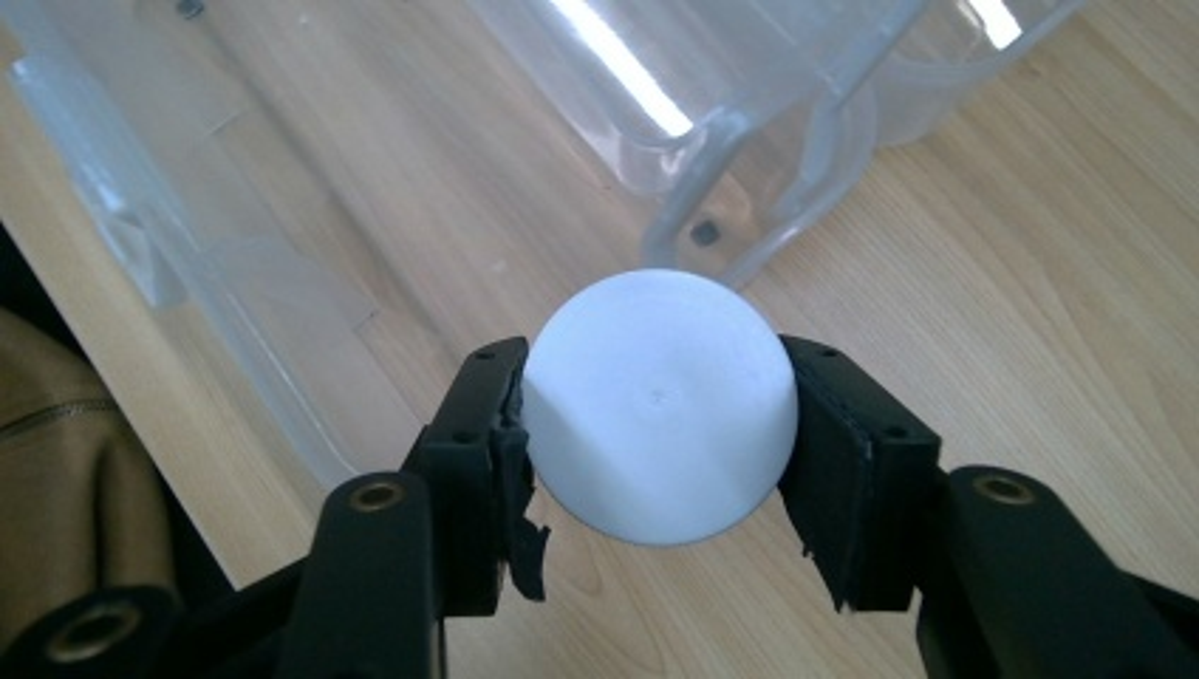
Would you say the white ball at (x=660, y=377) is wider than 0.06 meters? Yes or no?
No
